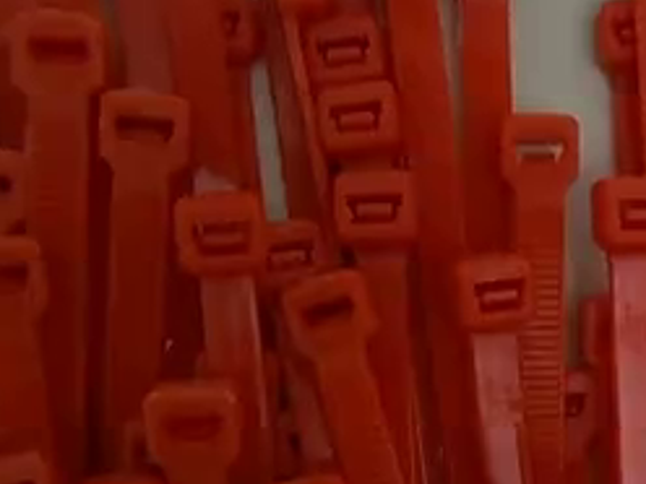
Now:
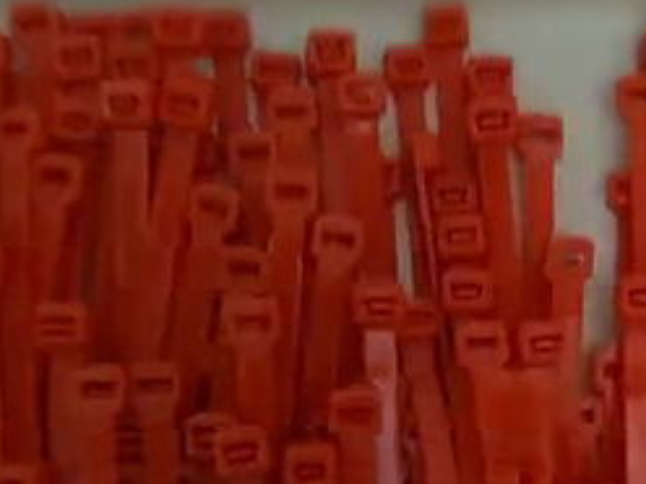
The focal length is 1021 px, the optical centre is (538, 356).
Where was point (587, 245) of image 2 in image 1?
[566, 128]
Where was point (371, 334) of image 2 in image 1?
[210, 287]
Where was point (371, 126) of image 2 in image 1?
out of view
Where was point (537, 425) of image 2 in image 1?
[493, 429]
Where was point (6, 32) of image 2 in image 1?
out of view
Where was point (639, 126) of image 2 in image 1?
out of view
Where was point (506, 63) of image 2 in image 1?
out of view
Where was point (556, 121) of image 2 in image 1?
out of view
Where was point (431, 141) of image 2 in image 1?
out of view
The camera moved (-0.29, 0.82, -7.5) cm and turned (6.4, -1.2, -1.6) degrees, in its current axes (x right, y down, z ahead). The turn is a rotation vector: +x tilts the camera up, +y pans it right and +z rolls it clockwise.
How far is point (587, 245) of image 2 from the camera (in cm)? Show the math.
Same point in image 1: (566, 128)
Lens distortion: small
Corrected for the turn = (566, 128) rotated by (-6.4, 1.2, 1.6) degrees = (591, 246)
Parallax in x = 591 - 587 = 4 px, too small to triangulate
Estimated depth ≈ 19.7 cm
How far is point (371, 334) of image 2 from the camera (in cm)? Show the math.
Same point in image 1: (210, 287)
Lens distortion: small
Corrected for the turn = (210, 287) rotated by (-6.4, 1.2, 1.6) degrees = (234, 392)
Parallax in x = 234 - 371 = -137 px
Pixels from centre = 234 - 538 = -304 px
Depth = (focal length · move right - pixels from centre · move ahead) / parallax = (1021 · (-0.29) - (-304) · (-7.5)) / (-137) = (-296.09 - 2280) / (-137) = -2576.09 / (-137) = 18.8 cm
